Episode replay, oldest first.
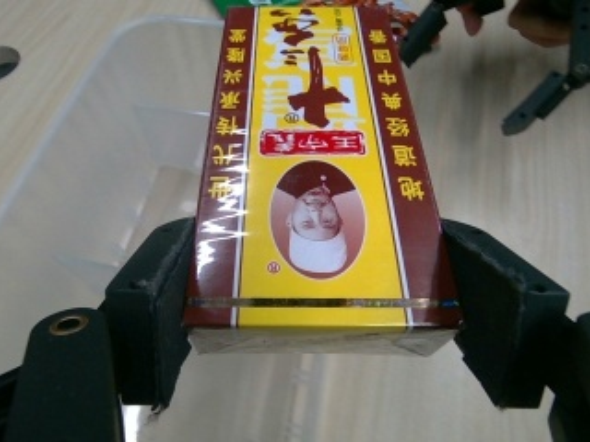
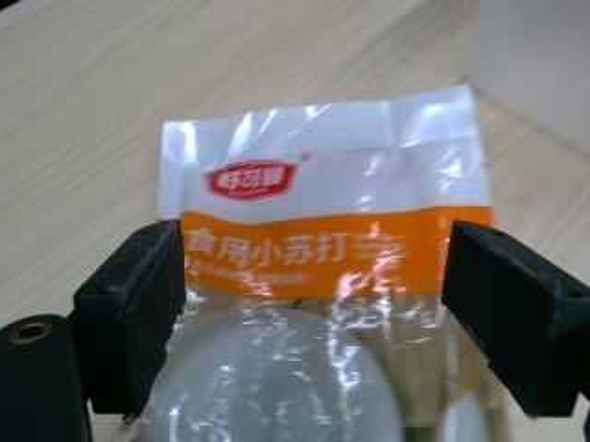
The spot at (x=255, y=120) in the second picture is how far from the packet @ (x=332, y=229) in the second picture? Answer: 8.3 cm.
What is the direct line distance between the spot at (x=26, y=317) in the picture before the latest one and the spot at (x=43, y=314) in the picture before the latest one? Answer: 1.1 cm.
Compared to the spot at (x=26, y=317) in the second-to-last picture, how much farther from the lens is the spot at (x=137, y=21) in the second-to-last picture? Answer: 4.3 cm.
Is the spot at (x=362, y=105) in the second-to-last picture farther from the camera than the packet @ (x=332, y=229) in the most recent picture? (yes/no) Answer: No.
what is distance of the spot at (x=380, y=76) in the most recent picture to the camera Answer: 24.0 cm.
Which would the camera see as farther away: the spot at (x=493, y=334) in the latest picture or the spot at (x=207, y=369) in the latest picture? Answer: The spot at (x=207, y=369) in the latest picture.
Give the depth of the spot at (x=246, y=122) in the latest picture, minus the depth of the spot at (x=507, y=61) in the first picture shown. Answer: -12.6 cm.
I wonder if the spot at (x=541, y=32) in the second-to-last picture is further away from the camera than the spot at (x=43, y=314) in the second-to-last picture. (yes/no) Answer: Yes.
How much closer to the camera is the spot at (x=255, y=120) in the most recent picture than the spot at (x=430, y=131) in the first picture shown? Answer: 8.8 cm.
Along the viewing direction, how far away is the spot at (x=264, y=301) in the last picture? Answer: 16.7 cm.
